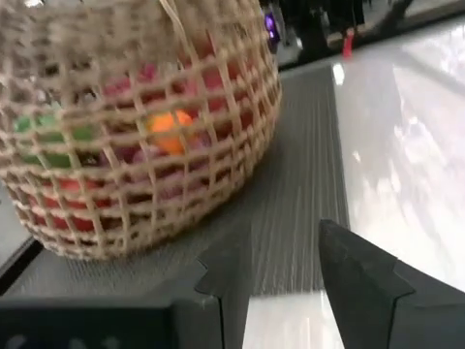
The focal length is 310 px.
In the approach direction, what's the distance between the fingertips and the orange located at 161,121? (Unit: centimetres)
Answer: 14.6 cm
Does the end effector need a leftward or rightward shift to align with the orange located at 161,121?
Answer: Left
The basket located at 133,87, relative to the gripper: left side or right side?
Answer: Left
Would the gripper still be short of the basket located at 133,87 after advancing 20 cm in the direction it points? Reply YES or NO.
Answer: NO
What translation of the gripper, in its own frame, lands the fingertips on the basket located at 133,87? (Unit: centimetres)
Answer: Left: 10.2 cm; up: 3.9 cm; forward: 14.1 cm
